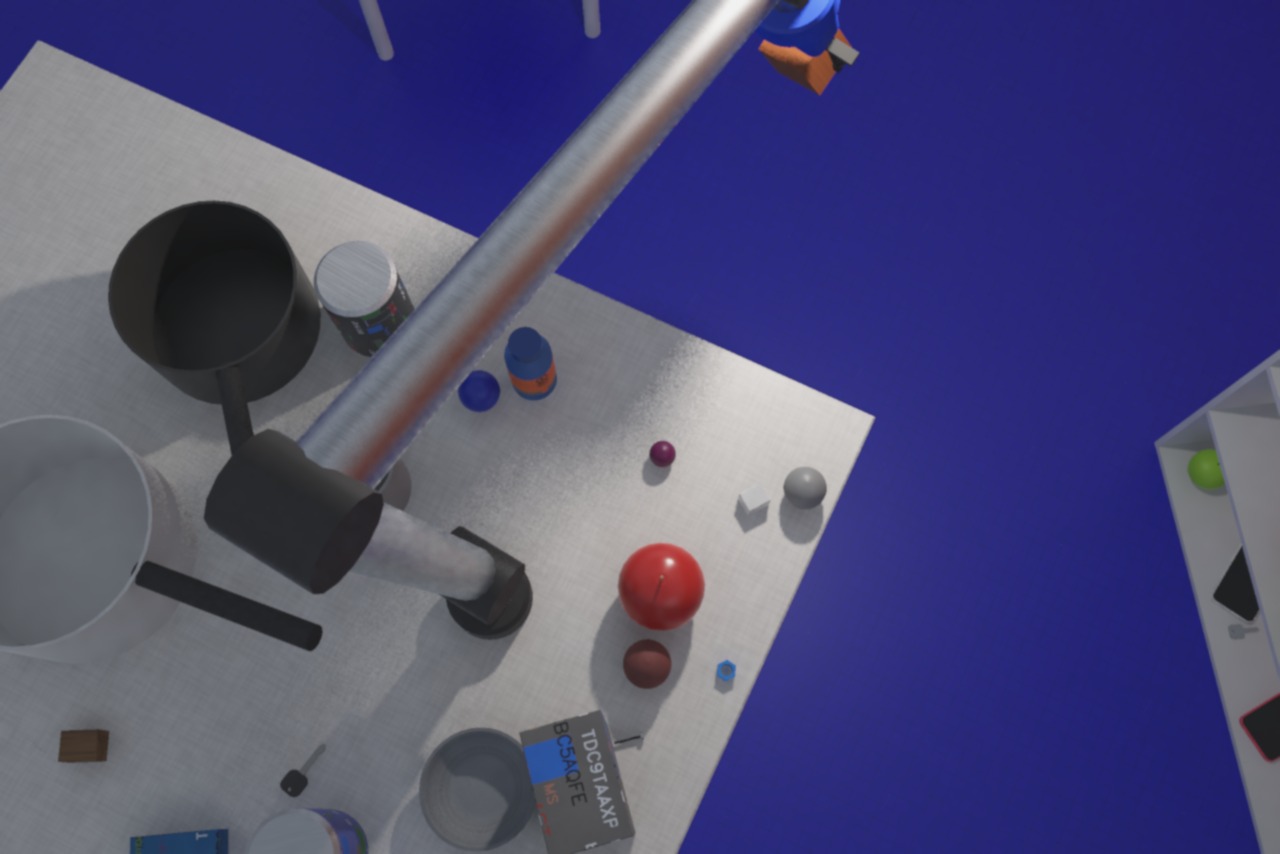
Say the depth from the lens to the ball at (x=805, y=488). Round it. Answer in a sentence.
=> From the viewpoint of this photo, the ball at (x=805, y=488) is 44 inches away.
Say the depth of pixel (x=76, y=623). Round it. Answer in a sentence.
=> From the viewpoint of this photo, pixel (x=76, y=623) is 44 inches away.
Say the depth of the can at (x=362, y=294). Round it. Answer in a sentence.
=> From the viewpoint of this photo, the can at (x=362, y=294) is 43 inches away.
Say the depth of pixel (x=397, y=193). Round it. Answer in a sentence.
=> From the viewpoint of this photo, pixel (x=397, y=193) is 85 inches away.
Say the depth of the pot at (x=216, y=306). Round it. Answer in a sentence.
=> From the viewpoint of this photo, the pot at (x=216, y=306) is 47 inches away.
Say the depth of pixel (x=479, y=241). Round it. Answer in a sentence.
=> From the viewpoint of this photo, pixel (x=479, y=241) is 27 inches away.
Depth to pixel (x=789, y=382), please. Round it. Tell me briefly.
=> The distance from the camera to pixel (x=789, y=382) is 46 inches.
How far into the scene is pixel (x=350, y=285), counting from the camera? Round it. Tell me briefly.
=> The distance between the lens and pixel (x=350, y=285) is 43 inches.
